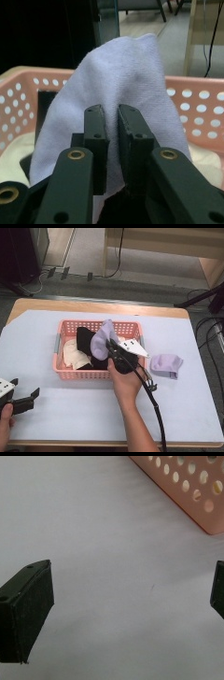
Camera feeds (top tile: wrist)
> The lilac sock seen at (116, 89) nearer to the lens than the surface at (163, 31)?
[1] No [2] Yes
[2] Yes
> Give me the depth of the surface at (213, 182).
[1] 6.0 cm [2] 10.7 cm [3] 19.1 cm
[3] 19.1 cm
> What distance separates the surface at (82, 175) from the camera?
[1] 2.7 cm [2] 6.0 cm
[2] 6.0 cm
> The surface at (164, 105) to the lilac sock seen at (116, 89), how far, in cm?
3.1 cm
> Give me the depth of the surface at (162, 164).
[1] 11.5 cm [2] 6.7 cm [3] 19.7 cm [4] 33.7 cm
[2] 6.7 cm
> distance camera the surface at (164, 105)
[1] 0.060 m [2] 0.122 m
[2] 0.122 m
